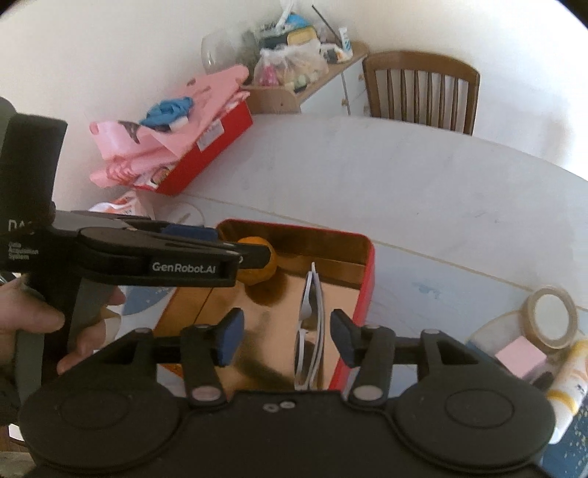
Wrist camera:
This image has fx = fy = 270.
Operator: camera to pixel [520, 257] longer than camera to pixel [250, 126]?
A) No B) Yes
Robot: A
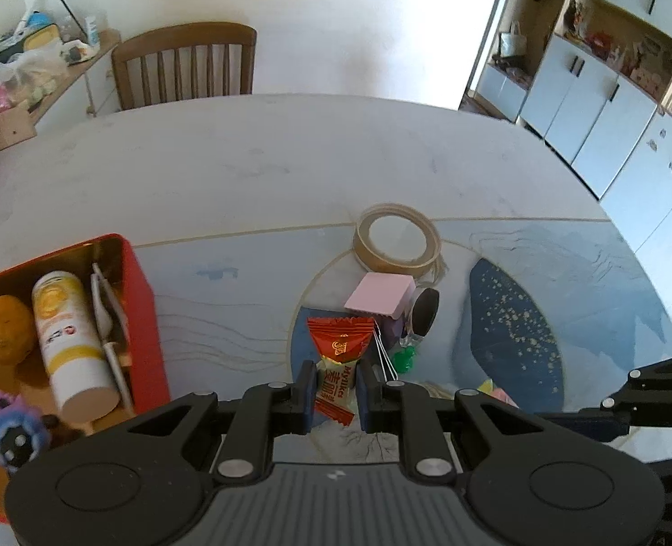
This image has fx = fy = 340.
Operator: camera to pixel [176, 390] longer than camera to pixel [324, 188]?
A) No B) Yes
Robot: A
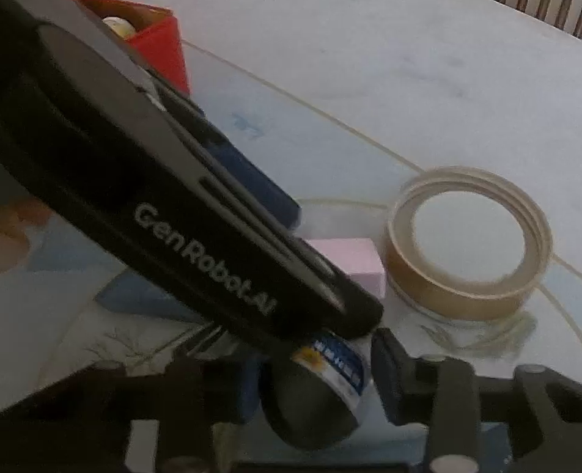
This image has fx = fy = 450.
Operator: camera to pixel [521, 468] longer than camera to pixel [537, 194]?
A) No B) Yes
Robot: A
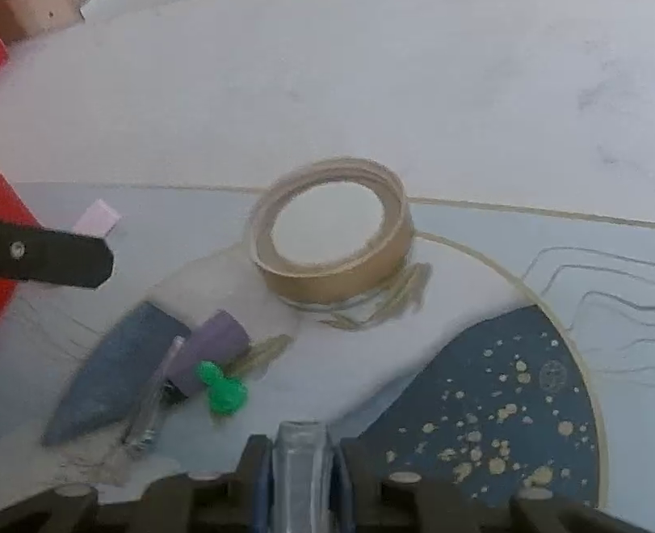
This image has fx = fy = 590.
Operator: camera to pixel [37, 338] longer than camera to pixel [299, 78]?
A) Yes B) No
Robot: B
